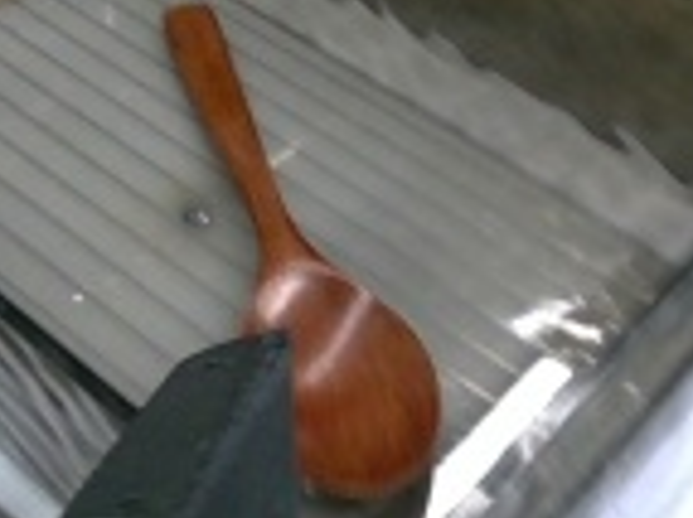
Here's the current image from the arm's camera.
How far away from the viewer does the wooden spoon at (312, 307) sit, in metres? 0.229m.
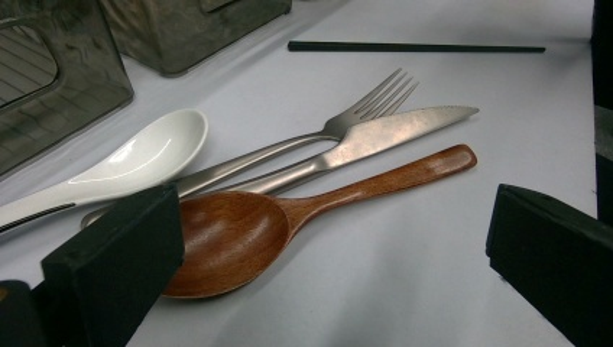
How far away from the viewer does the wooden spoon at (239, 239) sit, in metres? 0.135m.
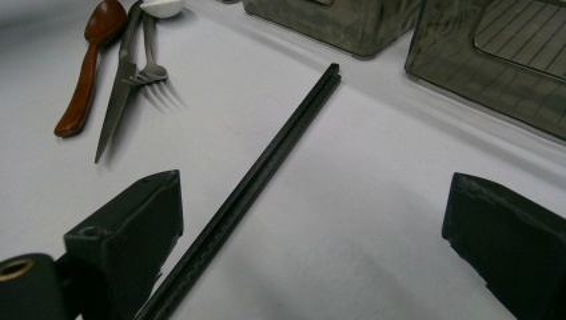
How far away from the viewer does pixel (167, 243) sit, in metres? 0.076m.
